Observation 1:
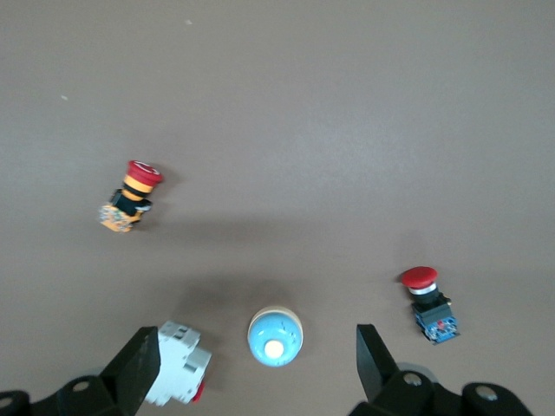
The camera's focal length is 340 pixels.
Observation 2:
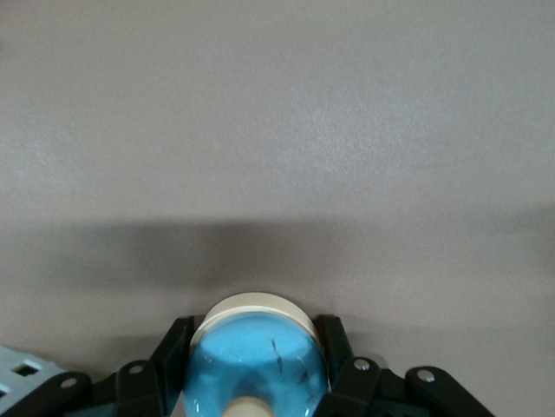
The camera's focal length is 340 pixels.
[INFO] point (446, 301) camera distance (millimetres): 154
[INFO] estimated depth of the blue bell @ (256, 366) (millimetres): 121
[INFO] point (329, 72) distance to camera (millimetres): 150
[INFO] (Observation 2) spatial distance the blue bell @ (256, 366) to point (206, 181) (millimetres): 80
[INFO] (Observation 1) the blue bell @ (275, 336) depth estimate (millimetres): 363
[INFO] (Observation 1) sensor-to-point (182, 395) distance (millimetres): 366
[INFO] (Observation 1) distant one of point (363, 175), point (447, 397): point (363, 175)
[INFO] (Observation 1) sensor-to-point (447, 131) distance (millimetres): 374
